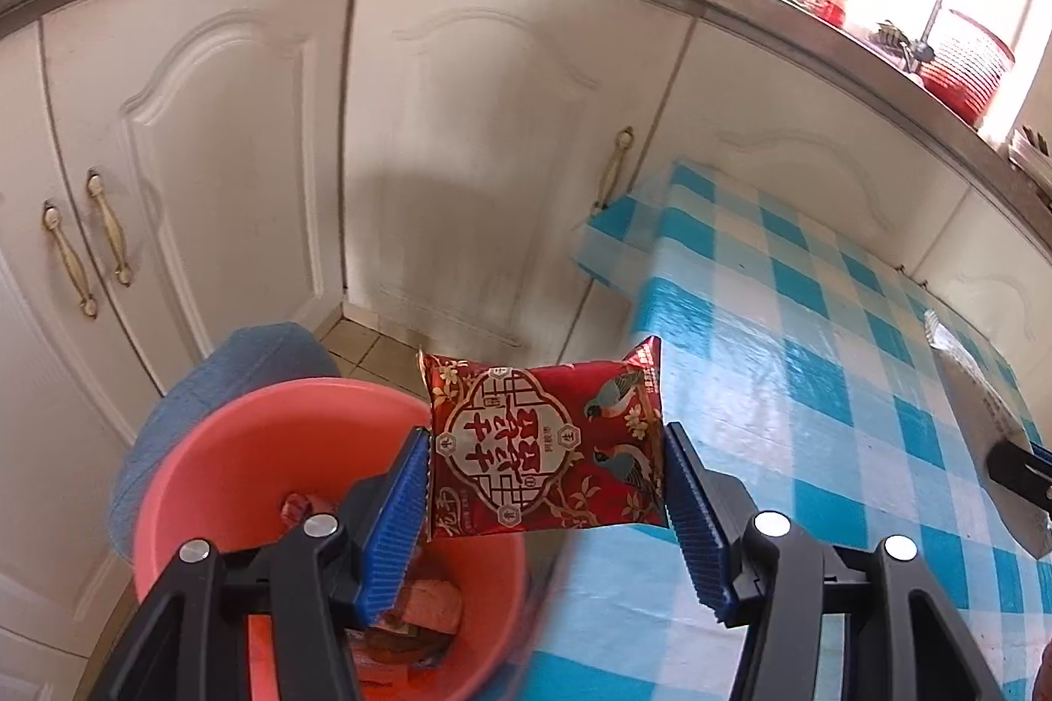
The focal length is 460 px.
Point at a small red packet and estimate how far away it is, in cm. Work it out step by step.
Pixel: (547, 445)
Edge pixels: (433, 443), (661, 431)
Size in the image = √((661 − 433)² + (443 − 431)²) = 228 px
True size ≈ 5.8 cm
Depth = focal length × true size / size in the image = 460 × 5.8 / 228 = 11.7 cm
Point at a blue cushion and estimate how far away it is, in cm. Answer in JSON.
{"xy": [255, 358], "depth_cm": 29.7}
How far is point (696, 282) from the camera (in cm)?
30.0
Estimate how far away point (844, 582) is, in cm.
6.0
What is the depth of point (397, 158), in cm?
60.3
